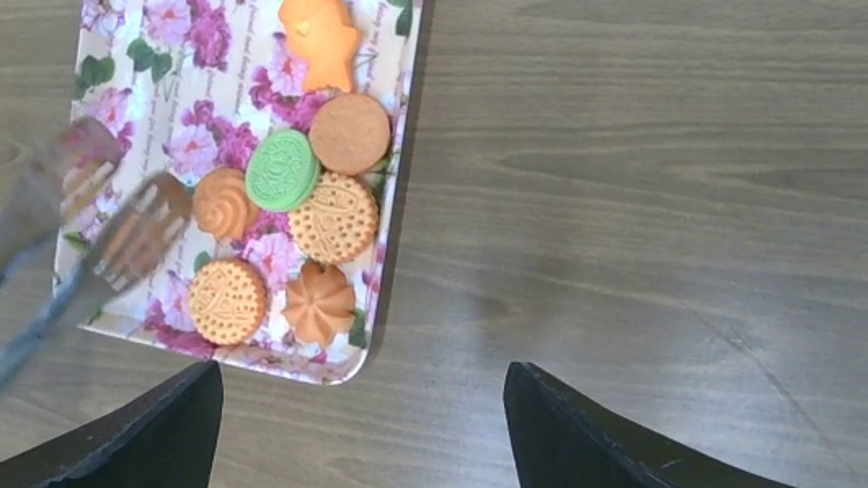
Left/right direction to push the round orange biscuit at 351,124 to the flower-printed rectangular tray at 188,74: left.
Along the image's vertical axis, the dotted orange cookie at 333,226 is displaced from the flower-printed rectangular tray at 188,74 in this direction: down.
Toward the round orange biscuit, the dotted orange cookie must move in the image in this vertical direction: up.
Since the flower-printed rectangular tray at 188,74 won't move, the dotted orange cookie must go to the left in the image to meet it.
